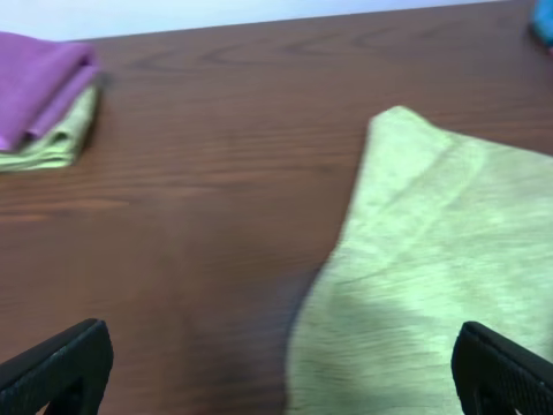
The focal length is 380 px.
Tell me the distance from the camera to the surface at [300, 209]. Measure in m. No need to be exact.

0.30 m.

The surface at [530, 78] — depth (m)? No need to be exact.

0.45 m.

Is the surface at [152, 326] located more distant from the camera compared to the surface at [255, 110]? Answer yes or no.

no

Depth estimate for the surface at [455, 161], please. Measure in m. No need to be exact.

About 0.32 m from the camera.

Which is at a greater distance from the camera, the surface at [249, 152] or the surface at [540, 43]?

the surface at [540, 43]

Judging from the image, how far is the surface at [540, 43] from the surface at [455, 161] (m)? No need to be exact.

Estimated: 0.35 m.

